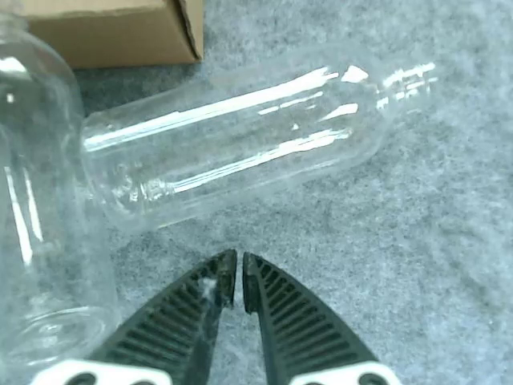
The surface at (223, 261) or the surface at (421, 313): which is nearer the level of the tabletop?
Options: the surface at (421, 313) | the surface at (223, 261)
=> the surface at (421, 313)
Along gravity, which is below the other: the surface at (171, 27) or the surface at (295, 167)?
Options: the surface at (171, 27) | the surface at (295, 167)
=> the surface at (295, 167)
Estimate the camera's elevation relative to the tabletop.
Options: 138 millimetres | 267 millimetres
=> 138 millimetres
